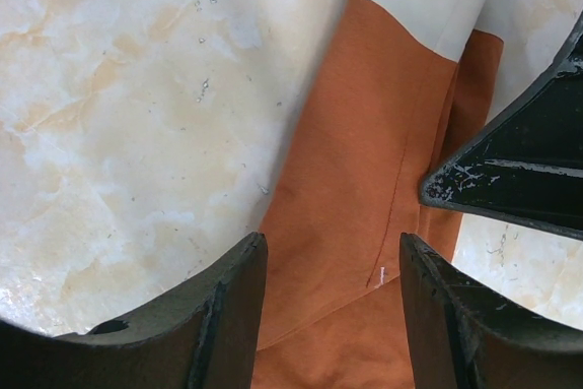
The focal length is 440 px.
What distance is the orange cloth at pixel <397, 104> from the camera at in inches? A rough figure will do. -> 8 inches.
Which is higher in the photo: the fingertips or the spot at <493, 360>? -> The fingertips.
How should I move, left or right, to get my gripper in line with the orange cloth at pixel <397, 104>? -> Right.
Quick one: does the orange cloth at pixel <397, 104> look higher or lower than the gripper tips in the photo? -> Higher.
